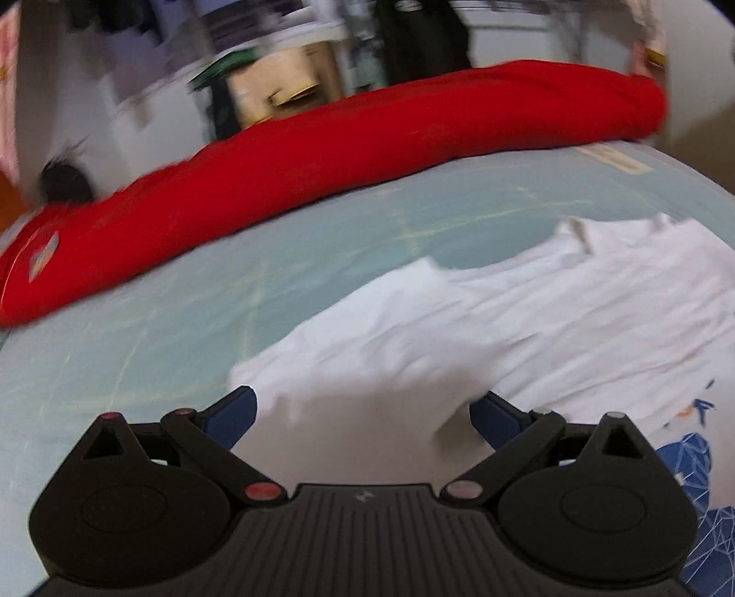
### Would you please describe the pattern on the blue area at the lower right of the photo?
It has thin white lines crossing over the blue, rather like a web or net.

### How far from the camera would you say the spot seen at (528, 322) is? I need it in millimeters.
roughly 187mm

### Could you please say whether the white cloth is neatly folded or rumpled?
The white cloth is rumpled, with creases and loose folds.

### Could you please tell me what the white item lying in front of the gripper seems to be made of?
Soft fabric

